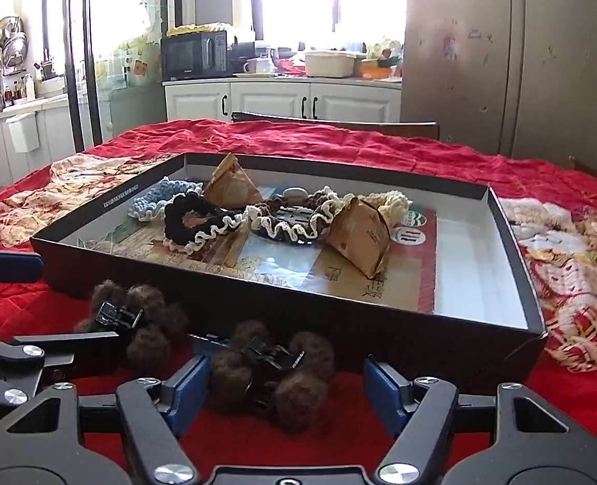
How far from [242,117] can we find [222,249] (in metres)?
0.619

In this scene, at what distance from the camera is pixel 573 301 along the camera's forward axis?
0.722ft

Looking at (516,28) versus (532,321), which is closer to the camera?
(532,321)

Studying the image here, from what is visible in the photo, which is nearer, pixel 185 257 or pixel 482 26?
pixel 185 257

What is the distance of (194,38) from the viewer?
6.122 ft

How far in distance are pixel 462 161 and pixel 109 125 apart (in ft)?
6.282

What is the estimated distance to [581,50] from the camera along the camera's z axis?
3.201ft

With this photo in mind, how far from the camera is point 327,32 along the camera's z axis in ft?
6.749

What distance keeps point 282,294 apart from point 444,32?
4.478ft

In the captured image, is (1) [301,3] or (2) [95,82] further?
(1) [301,3]

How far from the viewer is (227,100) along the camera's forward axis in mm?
1949

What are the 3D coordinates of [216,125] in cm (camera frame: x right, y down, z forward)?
(-14.5, -21.1, 65.8)

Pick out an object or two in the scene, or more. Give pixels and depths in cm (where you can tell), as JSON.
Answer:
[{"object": "blue scrunchie", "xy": [159, 200]}, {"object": "furry brown hair clip", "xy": [272, 375], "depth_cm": 15.3}, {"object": "shallow black box", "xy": [517, 274], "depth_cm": 20.4}, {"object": "black scrunchie", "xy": [198, 226], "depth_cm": 26.3}]

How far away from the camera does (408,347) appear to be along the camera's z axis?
0.163m

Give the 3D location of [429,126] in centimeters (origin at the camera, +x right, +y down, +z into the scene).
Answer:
(25.9, -23.3, 71.0)

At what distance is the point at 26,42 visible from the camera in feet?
8.971

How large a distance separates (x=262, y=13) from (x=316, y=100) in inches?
35.07

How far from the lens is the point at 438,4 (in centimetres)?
111.7
